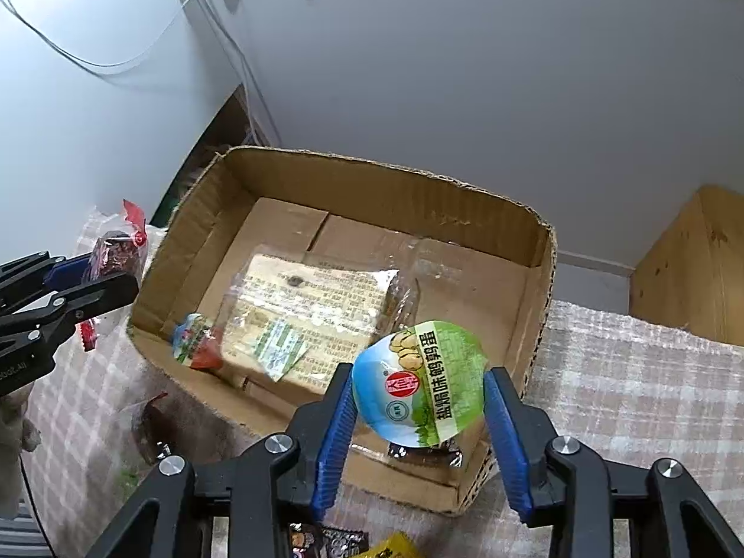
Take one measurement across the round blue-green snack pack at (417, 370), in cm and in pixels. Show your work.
Real span ≈ 4.1 cm
Edge pixels: (405, 328), (440, 444)
Span in the image = √((440 - 405)² + (444 - 328)²) = 121 px
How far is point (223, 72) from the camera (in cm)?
56.6
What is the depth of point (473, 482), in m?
0.150
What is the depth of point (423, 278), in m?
0.250
